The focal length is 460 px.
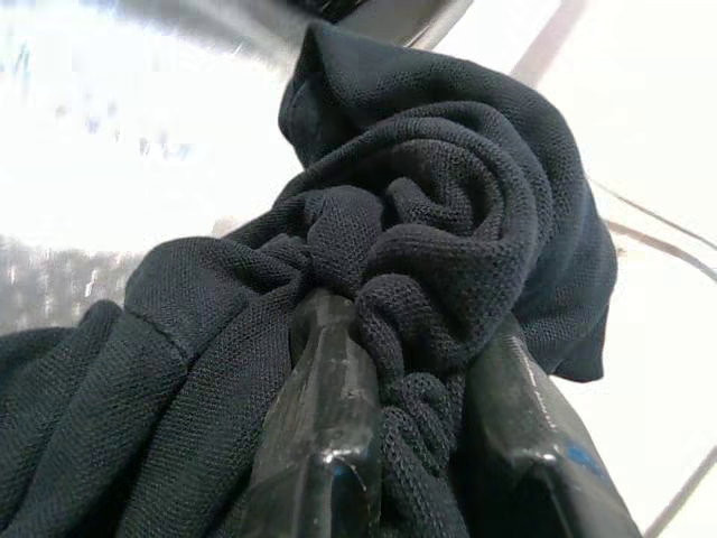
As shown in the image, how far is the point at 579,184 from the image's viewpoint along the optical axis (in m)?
0.084

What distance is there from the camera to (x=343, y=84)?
0.344 feet

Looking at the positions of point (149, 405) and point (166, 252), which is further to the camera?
point (166, 252)

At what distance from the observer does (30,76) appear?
0.148m

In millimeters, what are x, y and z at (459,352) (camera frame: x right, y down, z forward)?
(14, 12, 67)

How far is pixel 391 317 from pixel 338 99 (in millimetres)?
63

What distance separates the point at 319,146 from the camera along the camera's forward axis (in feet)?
0.403

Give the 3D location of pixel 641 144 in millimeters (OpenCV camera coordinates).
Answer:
(252, -115, 403)

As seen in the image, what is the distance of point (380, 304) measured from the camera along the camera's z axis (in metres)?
0.069

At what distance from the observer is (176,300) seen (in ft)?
0.281

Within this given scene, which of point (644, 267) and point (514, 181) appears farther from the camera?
point (644, 267)

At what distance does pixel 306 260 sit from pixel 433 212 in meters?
0.032

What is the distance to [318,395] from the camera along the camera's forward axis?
0.202ft

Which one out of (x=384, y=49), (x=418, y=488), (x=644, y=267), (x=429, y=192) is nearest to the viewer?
(x=418, y=488)

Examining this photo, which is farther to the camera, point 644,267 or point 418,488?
point 644,267

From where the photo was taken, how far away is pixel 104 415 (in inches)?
2.74

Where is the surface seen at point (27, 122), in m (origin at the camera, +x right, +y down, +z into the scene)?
(-0.113, -0.049, 0.147)

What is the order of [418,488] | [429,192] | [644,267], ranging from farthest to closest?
[644,267], [429,192], [418,488]

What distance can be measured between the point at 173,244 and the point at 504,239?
7.0cm

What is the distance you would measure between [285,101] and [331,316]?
0.253 ft

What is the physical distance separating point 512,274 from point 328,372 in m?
0.030

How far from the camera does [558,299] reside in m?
0.100
